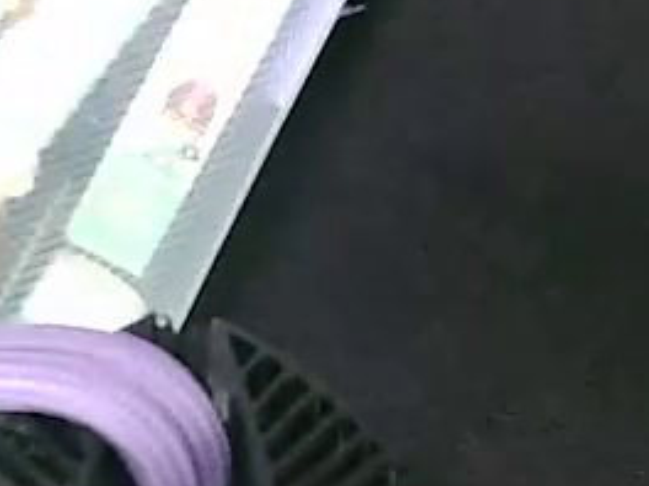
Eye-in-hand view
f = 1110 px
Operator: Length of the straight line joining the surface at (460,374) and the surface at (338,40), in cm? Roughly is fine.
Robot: 7 centimeters.
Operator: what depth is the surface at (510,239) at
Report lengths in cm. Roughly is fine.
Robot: 22 centimeters.
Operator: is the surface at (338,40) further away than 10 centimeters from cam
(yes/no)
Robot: Yes.
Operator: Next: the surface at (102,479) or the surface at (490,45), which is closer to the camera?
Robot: The surface at (102,479).
